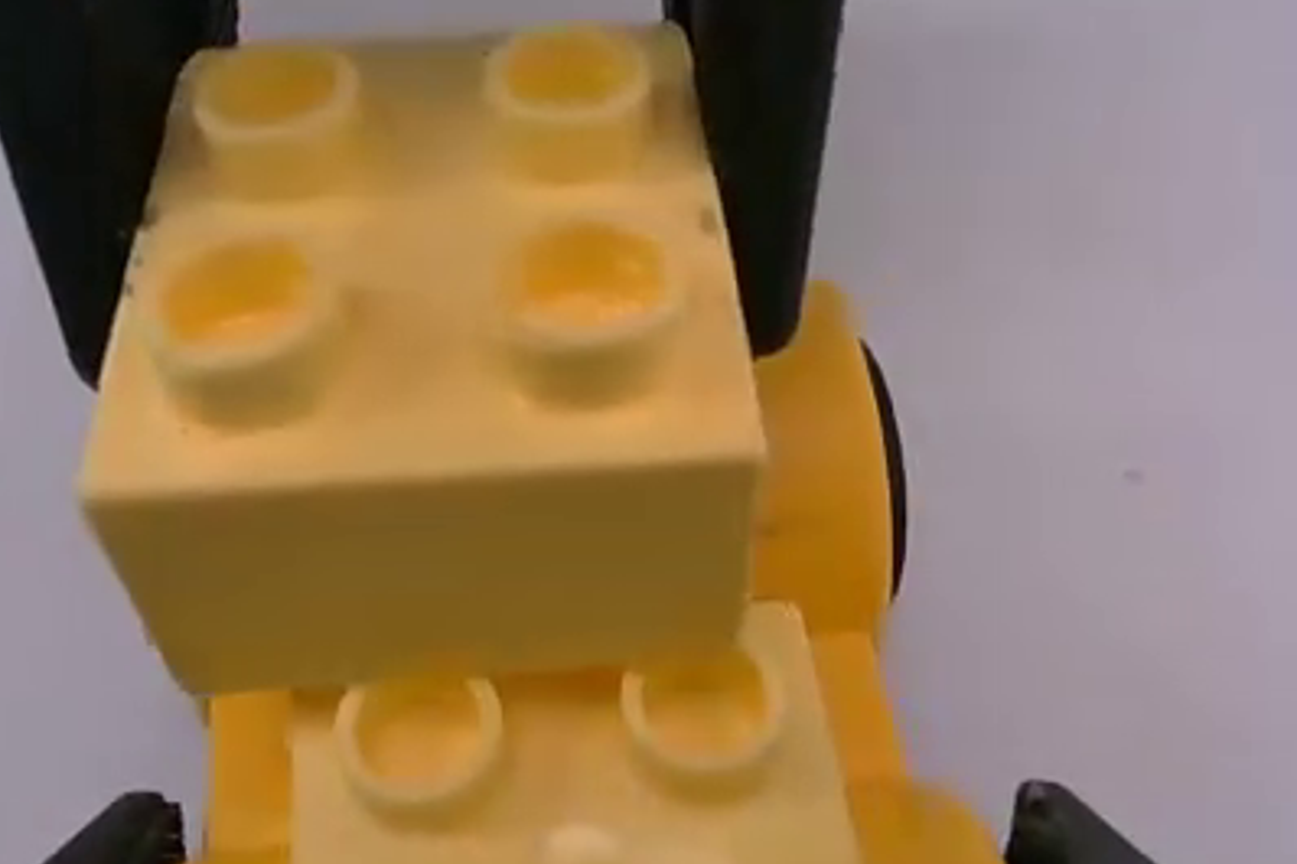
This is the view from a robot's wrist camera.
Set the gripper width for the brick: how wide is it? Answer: approximately 3.4cm
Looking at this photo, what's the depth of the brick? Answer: approximately 6.7cm
